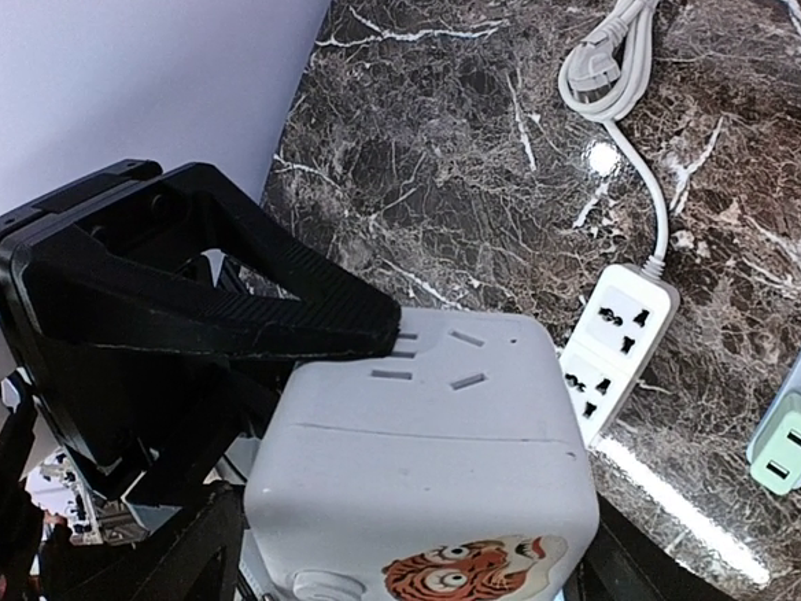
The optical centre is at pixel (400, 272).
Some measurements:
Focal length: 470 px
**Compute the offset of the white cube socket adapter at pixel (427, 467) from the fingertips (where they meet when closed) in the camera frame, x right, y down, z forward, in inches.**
(0.1, -0.9, -1.1)

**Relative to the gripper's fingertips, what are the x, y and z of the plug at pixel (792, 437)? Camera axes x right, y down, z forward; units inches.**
(7.2, 1.0, 2.5)

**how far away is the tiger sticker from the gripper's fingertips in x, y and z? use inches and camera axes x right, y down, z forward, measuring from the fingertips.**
(0.6, -0.2, -1.2)

